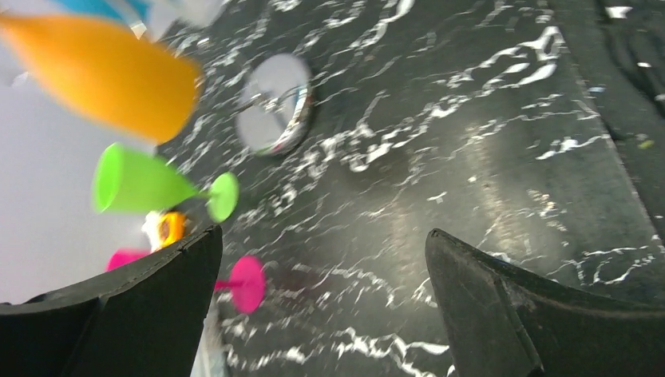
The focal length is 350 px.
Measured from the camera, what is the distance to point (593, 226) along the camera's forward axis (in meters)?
0.242

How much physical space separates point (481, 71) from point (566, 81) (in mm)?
68

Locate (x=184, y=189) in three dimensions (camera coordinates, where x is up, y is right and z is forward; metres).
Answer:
(-0.002, -0.205, 0.472)

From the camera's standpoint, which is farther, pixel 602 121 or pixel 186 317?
pixel 602 121

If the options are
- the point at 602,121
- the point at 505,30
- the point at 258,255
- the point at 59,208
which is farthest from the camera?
the point at 59,208

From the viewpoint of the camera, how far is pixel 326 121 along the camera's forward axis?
42.5 cm

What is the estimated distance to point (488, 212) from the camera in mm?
289

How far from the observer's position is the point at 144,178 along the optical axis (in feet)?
1.366

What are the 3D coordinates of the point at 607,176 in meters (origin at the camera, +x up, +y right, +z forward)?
(0.009, 0.193, 0.242)

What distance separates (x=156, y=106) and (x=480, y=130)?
270 mm

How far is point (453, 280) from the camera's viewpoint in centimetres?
11.7

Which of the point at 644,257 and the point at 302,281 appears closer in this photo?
the point at 644,257

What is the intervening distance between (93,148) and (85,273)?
24.0 centimetres

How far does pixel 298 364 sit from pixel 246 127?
319mm

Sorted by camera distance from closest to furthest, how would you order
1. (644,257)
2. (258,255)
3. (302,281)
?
(644,257)
(302,281)
(258,255)

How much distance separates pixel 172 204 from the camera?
46.4cm

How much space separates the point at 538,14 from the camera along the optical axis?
28.8 centimetres

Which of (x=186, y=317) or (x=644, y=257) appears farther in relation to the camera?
(x=644, y=257)

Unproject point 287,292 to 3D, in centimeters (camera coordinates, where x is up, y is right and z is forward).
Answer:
(-12.8, -5.5, 42.1)

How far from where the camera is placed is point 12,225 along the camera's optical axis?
1.729 ft

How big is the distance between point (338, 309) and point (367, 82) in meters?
0.253

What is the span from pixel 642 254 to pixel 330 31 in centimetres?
38.7

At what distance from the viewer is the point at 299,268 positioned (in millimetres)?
415
